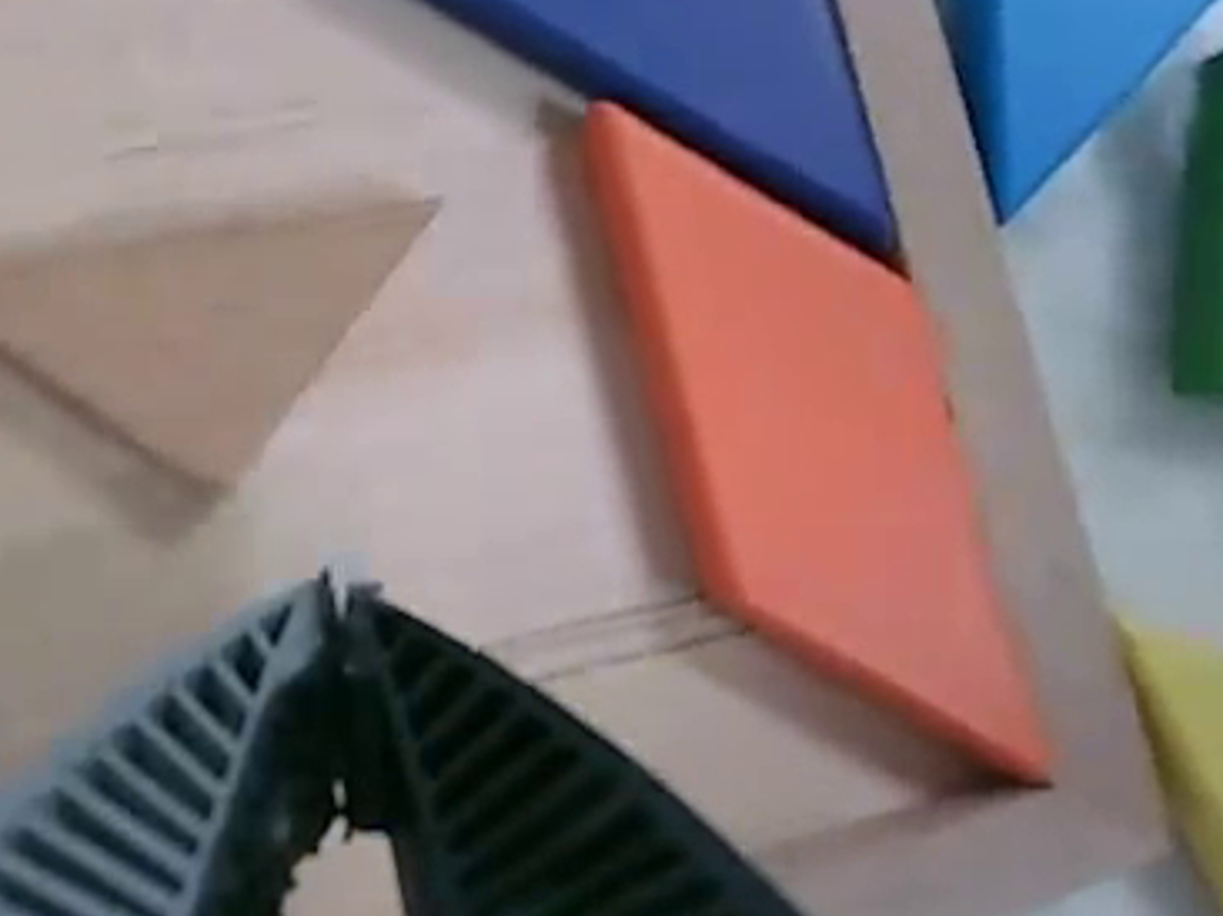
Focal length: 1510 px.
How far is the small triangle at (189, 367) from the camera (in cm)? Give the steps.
Actual size ≈ 2.6 cm
Endpoints: (169, 214), (205, 486)
Size in pixels = √((205 − 169)² + (486 − 214)²) = 274 px
Distance from the camera = focal length × actual size ÷ size in pixels = 1510 × 2.6 ÷ 274 = 14.3 cm
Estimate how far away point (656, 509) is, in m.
0.145
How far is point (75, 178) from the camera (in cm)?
14.1
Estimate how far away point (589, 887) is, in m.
0.093
